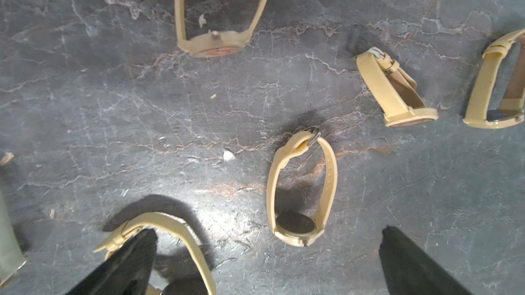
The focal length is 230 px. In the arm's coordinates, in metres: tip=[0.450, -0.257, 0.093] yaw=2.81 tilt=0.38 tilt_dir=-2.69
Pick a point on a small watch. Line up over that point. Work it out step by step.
Small watch: at (295, 224)
Where the gripper would land: (238, 165)
Gap right in the image ≈ 0.039 m
Gap up in the image ≈ -0.042 m
Image right, in the arm's axes = (cos(yaw), sin(yaw)) = (cos(2.81), sin(2.81)) = (-0.946, 0.326)
Image up, in the arm's axes = (-sin(yaw), cos(yaw)) = (-0.326, -0.946)
Move = gap right · image right + gap up · image up = 0.039 · (-0.946, 0.326) + (-0.042) · (-0.326, -0.946) = (-0.023, 0.052) m
Target = tip + move = (0.450, -0.257) + (-0.023, 0.052) = (0.427, -0.205) m
Distance to move = √((-0.023)² + 0.052²) = 0.057 m
Lined up already (within 0.02 m)? 0.057 ≥ 0.02, so no
